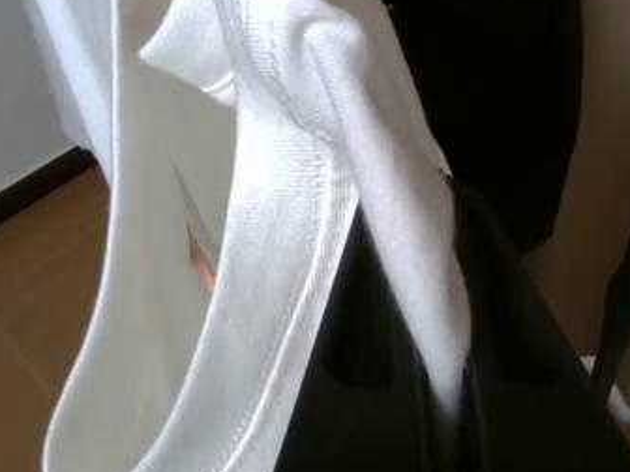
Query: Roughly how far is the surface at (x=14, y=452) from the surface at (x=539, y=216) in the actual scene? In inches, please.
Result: Approximately 51.3 inches.
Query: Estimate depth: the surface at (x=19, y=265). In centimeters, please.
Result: Its depth is about 186.4 centimeters.
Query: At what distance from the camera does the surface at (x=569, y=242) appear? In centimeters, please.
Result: 103.4 centimeters or so.
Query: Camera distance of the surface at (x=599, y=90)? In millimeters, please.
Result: 791 millimeters or so.
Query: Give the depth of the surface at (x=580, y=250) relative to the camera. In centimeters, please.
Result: I'd estimate 103.3 centimeters.
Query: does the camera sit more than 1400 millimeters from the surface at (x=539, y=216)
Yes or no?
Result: no
